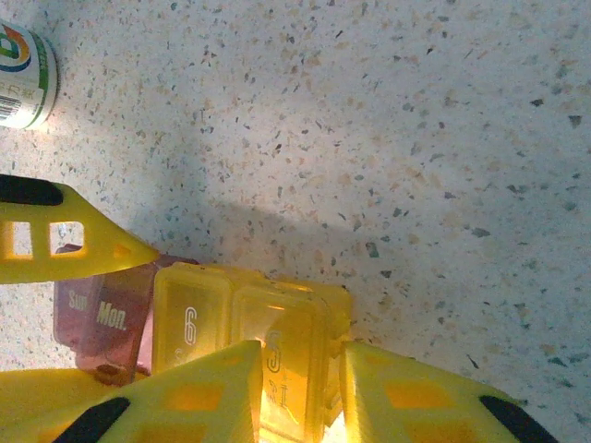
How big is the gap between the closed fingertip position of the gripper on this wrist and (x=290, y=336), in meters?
0.009

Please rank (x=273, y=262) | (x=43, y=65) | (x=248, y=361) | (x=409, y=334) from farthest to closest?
(x=43, y=65), (x=273, y=262), (x=409, y=334), (x=248, y=361)

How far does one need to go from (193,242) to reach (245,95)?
58 mm

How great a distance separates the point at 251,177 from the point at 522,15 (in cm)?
8.6

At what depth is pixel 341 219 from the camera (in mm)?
108

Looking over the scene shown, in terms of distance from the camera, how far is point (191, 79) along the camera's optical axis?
0.137m

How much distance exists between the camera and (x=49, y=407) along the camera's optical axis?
0.098m

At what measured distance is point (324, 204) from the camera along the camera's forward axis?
110 mm

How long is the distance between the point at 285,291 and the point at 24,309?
201 mm

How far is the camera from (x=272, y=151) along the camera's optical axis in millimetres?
119

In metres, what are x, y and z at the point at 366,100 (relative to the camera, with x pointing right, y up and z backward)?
(0.020, 0.036, -0.103)

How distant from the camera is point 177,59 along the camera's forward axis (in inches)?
5.53

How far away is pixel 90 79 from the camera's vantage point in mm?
170

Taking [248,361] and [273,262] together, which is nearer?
[248,361]

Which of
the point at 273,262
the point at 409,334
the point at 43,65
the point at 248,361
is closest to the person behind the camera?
the point at 248,361

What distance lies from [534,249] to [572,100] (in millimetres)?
34

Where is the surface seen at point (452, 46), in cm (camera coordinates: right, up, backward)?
(3.9, 4.5, -9.1)

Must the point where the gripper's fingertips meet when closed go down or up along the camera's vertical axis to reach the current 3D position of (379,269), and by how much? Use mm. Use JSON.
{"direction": "up", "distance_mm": 22}

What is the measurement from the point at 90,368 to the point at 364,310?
0.090m

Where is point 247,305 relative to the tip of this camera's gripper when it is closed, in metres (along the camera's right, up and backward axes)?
(-0.014, 0.013, -0.002)

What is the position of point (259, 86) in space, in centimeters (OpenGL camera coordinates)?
(-1.3, 4.7, -12.1)

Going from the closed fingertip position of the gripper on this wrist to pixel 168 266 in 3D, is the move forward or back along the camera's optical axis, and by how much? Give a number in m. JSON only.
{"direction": "forward", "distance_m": 0.021}

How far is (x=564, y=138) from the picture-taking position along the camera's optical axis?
3.14 inches

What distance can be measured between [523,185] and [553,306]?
0.029 metres

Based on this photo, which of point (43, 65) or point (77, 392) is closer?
point (77, 392)

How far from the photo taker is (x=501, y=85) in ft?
0.280
